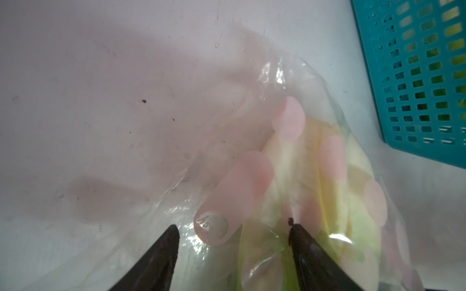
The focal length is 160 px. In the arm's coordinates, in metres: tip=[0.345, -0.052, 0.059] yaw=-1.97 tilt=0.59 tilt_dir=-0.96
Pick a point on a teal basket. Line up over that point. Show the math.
Teal basket: pixel (411, 33)
Spot straight below the gripper: (215, 207)
Offset right in the picture ≈ 0.165 m
Offset up in the picture ≈ 0.142 m
Picture right, in the arm's axes = (cos(yaw), sin(yaw)) = (cos(-1.97), sin(-1.97)) = (-0.389, -0.921)
Picture up, in the arm's axes = (-sin(yaw), cos(yaw)) = (0.921, -0.389)
Move = offset right × picture right + offset up × picture up = 0.165 × (-0.389, -0.921) + 0.142 × (0.921, -0.389) = (0.067, -0.207) m
Goal = tip + move = (0.345, -0.052) + (0.067, -0.207) = (0.412, -0.259) m
Distance to move = √(0.067² + (-0.207)²) = 0.218 m
Lined up already (within 0.02 m)? 0.218 ≥ 0.02, so no
